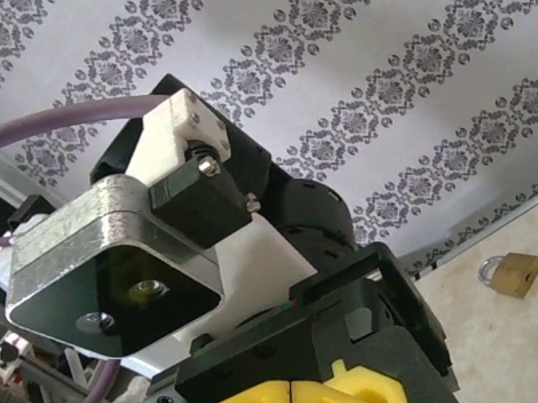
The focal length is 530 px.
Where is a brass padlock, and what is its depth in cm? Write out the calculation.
Location: (514, 271)
Endpoints: (497, 291), (518, 254)
Span in pixels = √((518 - 497)² + (291 - 254)²) = 43 px
True span ≈ 4.7 cm
Distance = focal length × true span / span in pixels = 530 × 4.7 / 43 = 57.9 cm
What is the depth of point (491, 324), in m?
0.565
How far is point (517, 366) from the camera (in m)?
0.508
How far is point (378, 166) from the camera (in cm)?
71.6
